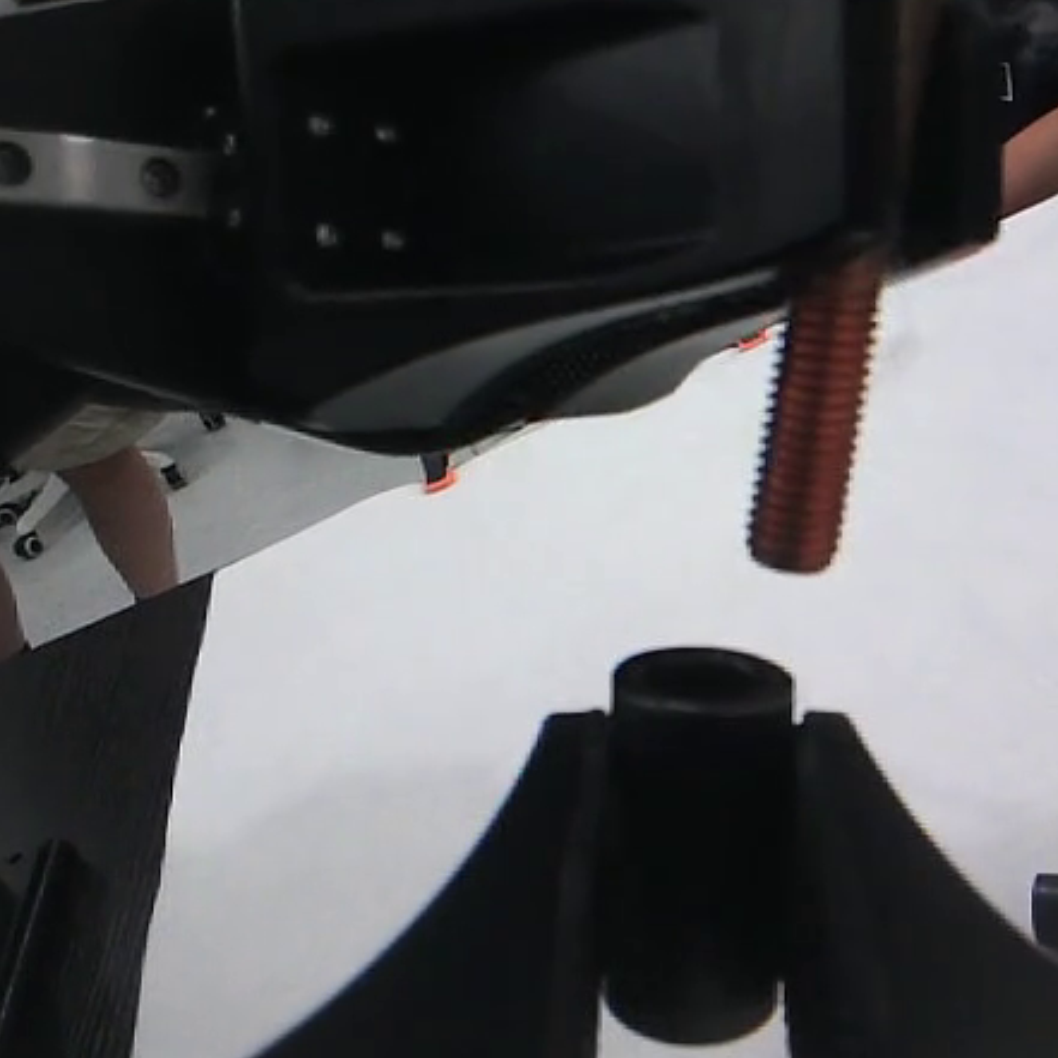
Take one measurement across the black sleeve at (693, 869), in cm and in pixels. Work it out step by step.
True span ≈ 3.6 cm
Endpoints: (682, 1045), (708, 648)
Apparent span = √((708 - 682)² + (1045 - 648)²) = 398 px
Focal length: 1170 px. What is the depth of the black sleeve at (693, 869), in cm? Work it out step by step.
Distance = focal length × true span / apparent span = 1170 × 3.6 / 398 = 10.6 cm
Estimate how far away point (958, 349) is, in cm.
59.8
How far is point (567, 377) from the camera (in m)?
0.133
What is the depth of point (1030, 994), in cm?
7.1
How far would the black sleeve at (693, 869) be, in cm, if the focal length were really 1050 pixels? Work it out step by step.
Distance = focal length × true span / apparent span = 1050 × 3.6 / 398 = 9.5 cm
